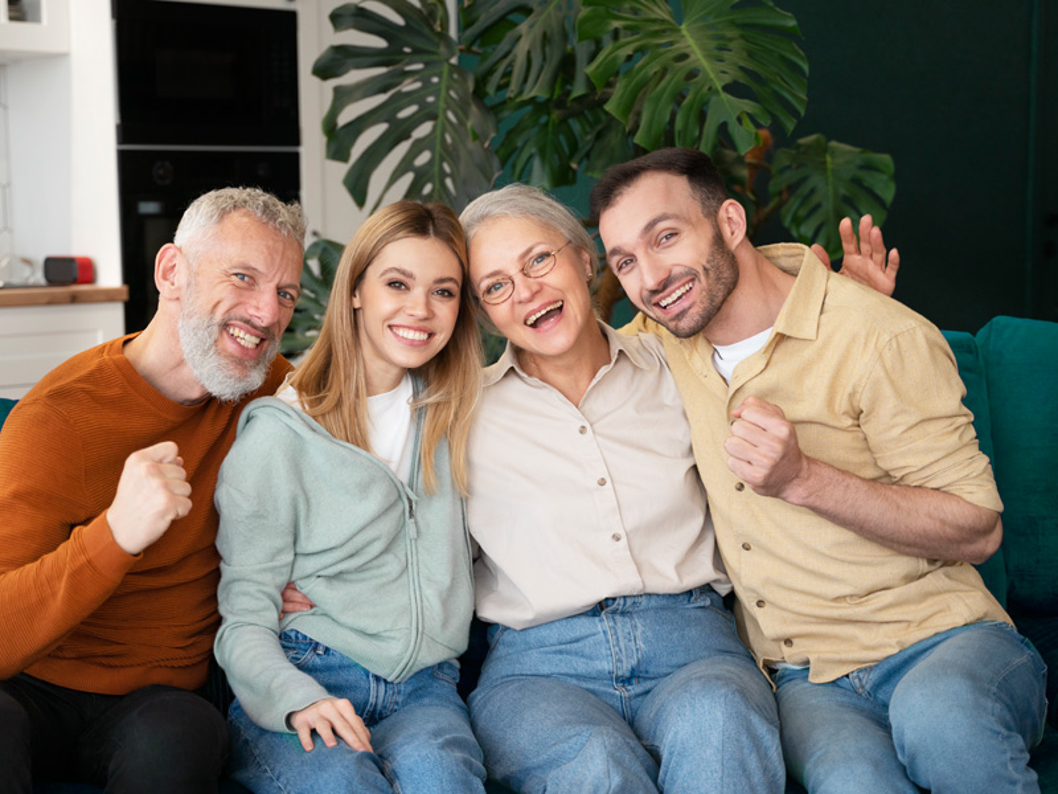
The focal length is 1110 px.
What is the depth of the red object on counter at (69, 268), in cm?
397.9
